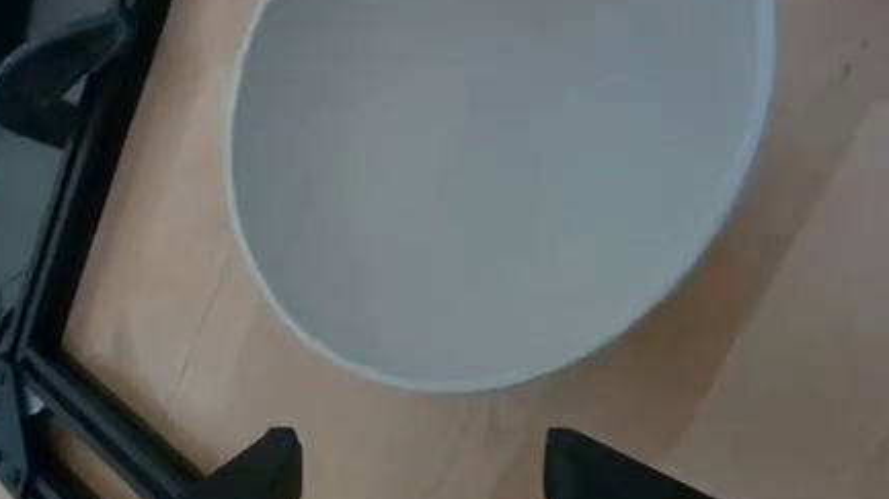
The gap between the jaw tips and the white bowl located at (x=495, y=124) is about 0.166 meters.
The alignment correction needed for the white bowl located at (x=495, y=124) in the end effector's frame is 0.034 meters right and 0.050 meters up.
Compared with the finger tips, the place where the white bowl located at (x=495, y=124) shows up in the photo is higher.
